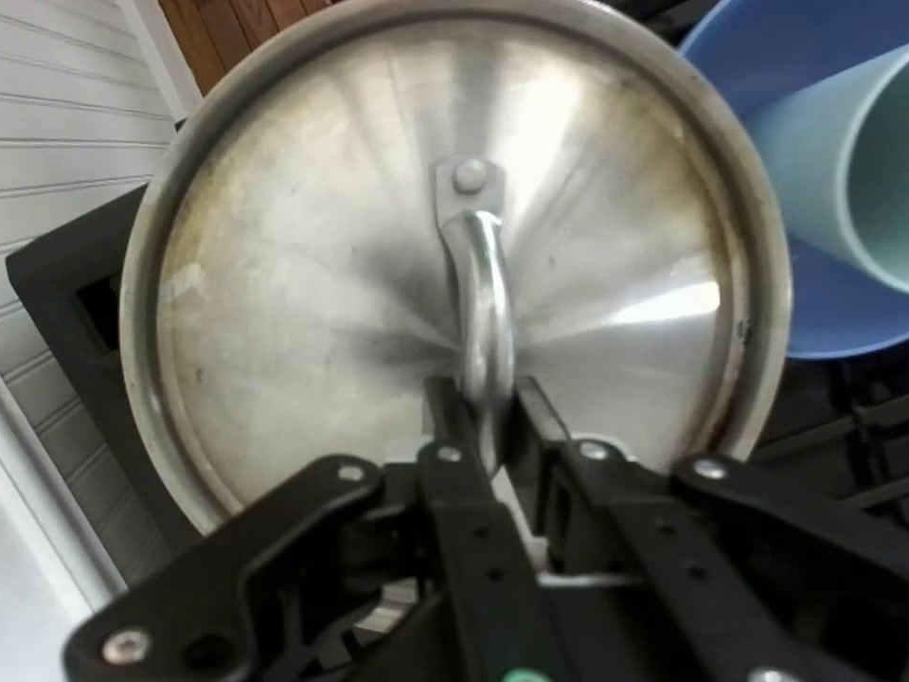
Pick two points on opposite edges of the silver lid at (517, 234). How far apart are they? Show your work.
Physical span ≈ 17.6 cm
Endpoints: (122, 287), (772, 200)
Span in pixels = √((772 − 122)² + (287 − 200)²) = 656 px
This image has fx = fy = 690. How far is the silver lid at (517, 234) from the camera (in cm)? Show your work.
Distance from the camera = focal length × physical span ÷ span in pixels = 690 × 17.6 ÷ 656 = 18.5 cm
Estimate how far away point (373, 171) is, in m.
0.18
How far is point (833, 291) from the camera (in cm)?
30.7
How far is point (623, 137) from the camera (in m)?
0.18
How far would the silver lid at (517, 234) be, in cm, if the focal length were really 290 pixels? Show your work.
Distance from the camera = focal length × physical span ÷ span in pixels = 290 × 17.6 ÷ 656 = 7.8 cm
